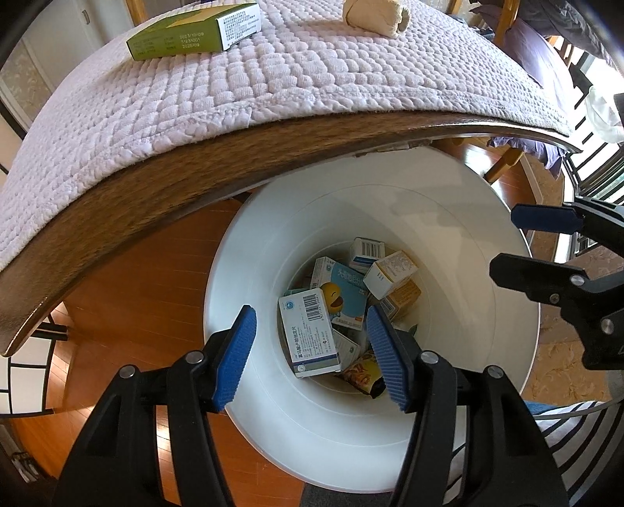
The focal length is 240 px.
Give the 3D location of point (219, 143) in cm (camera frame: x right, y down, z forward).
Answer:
(-4.8, -5.8, 11.4)

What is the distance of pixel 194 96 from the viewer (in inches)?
4.61

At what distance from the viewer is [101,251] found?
96mm

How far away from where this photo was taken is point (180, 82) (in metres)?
0.124

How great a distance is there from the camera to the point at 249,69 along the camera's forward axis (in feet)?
0.411

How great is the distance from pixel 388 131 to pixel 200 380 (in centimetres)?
14.8

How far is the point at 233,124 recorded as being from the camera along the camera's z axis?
0.111 meters

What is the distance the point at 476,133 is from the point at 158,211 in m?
0.223

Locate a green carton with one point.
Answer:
(191, 35)

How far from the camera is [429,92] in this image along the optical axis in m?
0.123

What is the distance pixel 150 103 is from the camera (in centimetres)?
11.7

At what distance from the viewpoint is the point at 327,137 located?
117 mm

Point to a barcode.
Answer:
(312, 307)

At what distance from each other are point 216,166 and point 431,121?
0.434 feet

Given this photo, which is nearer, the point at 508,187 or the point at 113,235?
the point at 113,235

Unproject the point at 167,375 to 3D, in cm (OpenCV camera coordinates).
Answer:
(-4.5, 3.9, 6.1)

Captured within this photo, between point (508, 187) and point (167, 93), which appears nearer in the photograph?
point (167, 93)

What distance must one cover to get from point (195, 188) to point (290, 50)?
132 mm

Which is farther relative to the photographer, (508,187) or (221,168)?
(508,187)

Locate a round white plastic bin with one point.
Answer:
(468, 218)
